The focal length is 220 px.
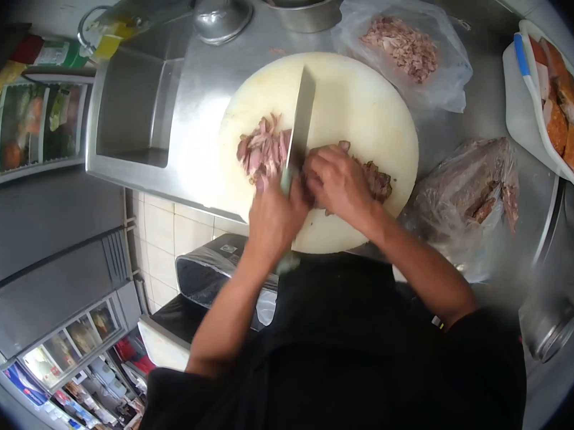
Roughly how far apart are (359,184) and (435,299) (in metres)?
0.201

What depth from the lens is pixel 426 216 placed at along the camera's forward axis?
1.149 feet

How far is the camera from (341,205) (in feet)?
0.992

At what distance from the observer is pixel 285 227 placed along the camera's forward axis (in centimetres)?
29.4

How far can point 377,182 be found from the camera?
1.068 feet

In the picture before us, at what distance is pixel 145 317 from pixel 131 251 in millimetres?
1143

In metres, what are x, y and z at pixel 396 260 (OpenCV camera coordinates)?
(0.155, 0.064, 0.279)

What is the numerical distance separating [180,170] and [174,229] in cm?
120.8

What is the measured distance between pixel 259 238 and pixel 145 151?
0.982 m

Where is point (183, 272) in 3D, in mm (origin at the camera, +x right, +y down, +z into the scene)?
(-579, 329, 1116)

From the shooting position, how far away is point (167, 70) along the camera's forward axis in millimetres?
768

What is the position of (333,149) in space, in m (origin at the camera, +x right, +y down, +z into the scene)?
(0.071, -0.101, 0.321)

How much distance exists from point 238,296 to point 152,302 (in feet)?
7.445

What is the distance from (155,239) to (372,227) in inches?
73.36

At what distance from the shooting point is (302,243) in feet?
1.341

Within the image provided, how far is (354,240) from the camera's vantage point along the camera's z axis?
39.3 centimetres

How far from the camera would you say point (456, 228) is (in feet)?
1.031

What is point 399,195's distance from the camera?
0.341 m
